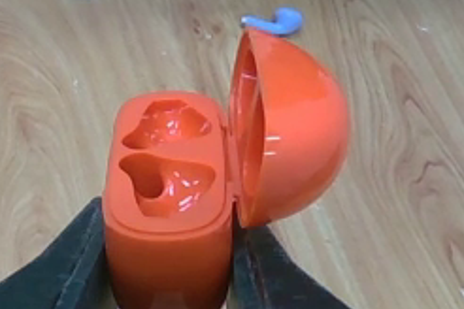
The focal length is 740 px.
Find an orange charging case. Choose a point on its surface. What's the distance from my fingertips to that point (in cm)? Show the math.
Where the fingertips would meet: at (173, 219), depth ≈ 14.9 cm
Orange charging case: at (187, 164), depth ≈ 12.2 cm
Ahead = object depth − fingertip depth = 12.2 − 14.9 = -2.7 cm
Right of the fingertips ≈ 0.3 cm
Down from the fingertips ≈ -1.3 cm
Distance = √(ahead² + right² + down²) = √((-2.7)² + 0.3² + (-1.3)²) = 3.0 cm
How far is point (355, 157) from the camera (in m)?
0.363
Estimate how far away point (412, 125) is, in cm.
38.5
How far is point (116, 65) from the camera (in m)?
0.355
